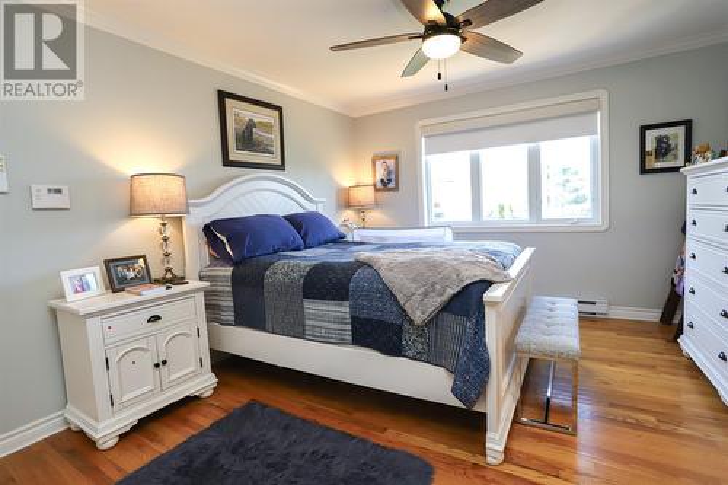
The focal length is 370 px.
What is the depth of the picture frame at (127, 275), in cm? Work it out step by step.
Endpoints: (106, 277), (149, 267)
Actual span ≈ 25.9 cm
Apparent span = √((149 - 106)² + (277 - 267)²) = 44 px
Depth = focal length · actual span / apparent span = 370 · 25.9 / 44 = 217.8 cm
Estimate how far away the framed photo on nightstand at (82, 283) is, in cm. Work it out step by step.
Endpoints: (62, 287), (102, 279)
Actual span ≈ 22.2 cm
Apparent span = √((102 - 62)² + (287 - 279)²) = 41 px
Depth = focal length · actual span / apparent span = 370 · 22.2 / 41 = 200.3 cm
